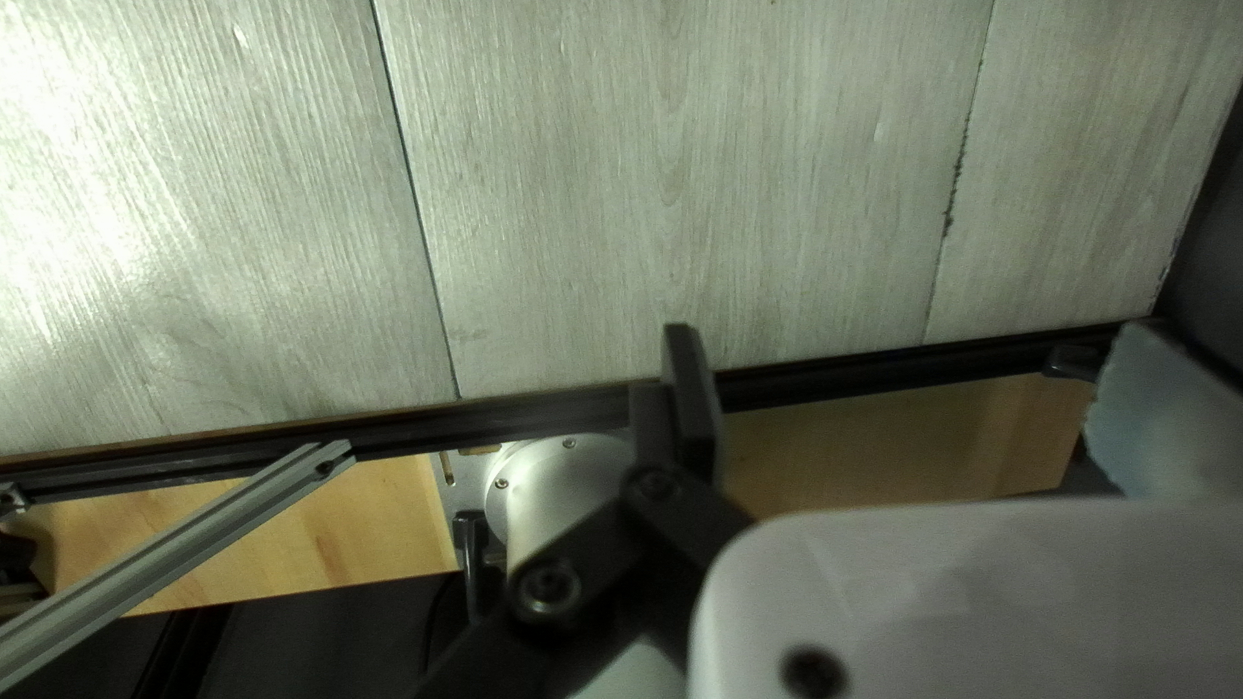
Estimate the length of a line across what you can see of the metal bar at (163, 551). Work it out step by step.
Actual size: about 2.5 cm
Endpoints: (154, 536), (180, 576)
Size in pixels = sqrt((180 - 154)^2 + (576 - 536)^2) = 48 px
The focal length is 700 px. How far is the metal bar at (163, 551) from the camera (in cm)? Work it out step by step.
Depth = focal length * actual size / size in pixels = 700 * 2.5 / 48 = 36.5 cm
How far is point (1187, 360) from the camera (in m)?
0.13
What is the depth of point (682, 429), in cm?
11.6
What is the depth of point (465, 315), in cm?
41.1
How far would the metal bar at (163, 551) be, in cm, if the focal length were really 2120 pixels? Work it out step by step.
Depth = focal length * actual size / size in pixels = 2120 * 2.5 / 48 = 110.4 cm
